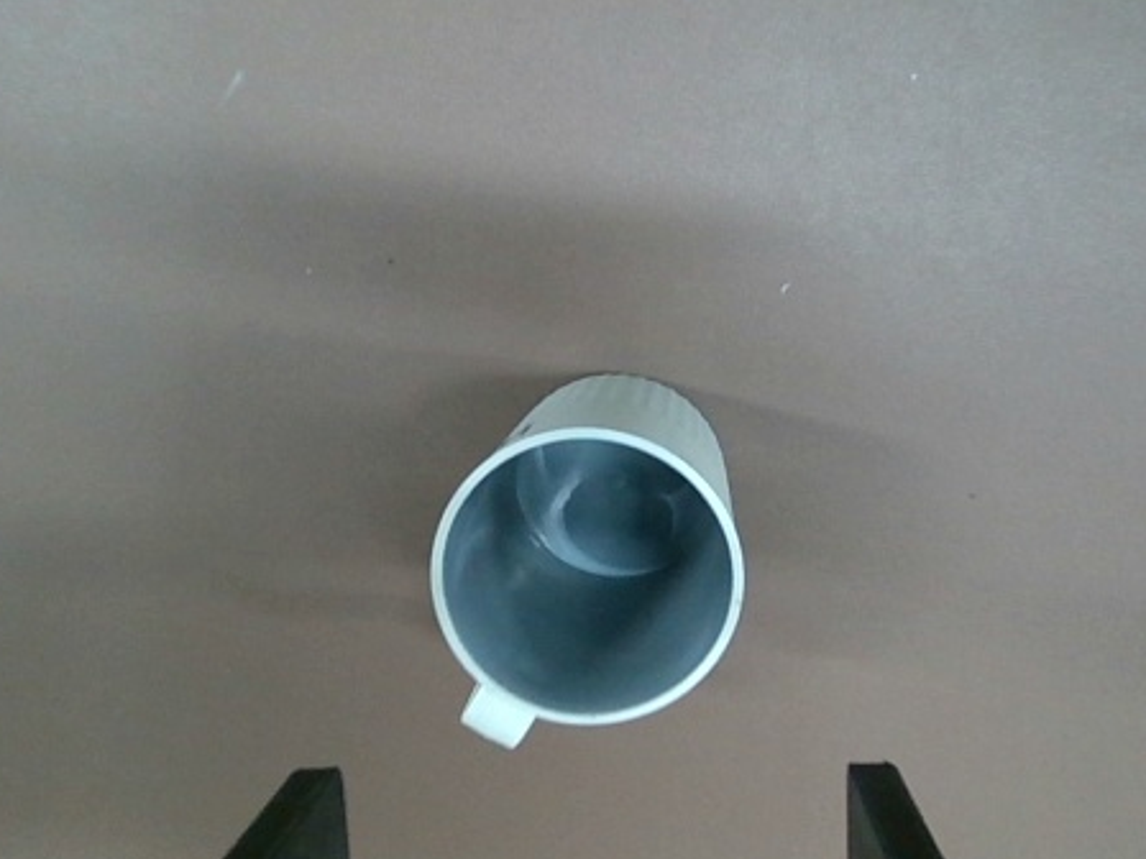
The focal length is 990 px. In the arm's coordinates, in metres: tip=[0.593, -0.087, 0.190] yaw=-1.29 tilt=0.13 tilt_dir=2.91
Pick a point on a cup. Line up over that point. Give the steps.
Cup: at (587, 561)
Spot straight below the gripper: (661, 480)
Offset right in the picture ≈ -0.026 m
Offset up in the picture ≈ -0.030 m
Picture right, in the arm's axes = (cos(yaw), sin(yaw)) = (cos(-1.29), sin(-1.29)) = (0.277, -0.961)
Picture up, in the arm's axes = (-sin(yaw), cos(yaw)) = (0.961, 0.277)
Move = offset right × picture right + offset up × picture up = -0.026 × (0.277, -0.961) + (-0.030) × (0.961, 0.277) = (-0.036, 0.017) m
New position = tip + move = (0.593, -0.087) + (-0.036, 0.017) = (0.557, -0.070) m
Distance to move = √((-0.036)² + 0.017²) = 0.040 m
Lined up before the move (within 0.02 m)? 0.040 ≥ 0.02, so no
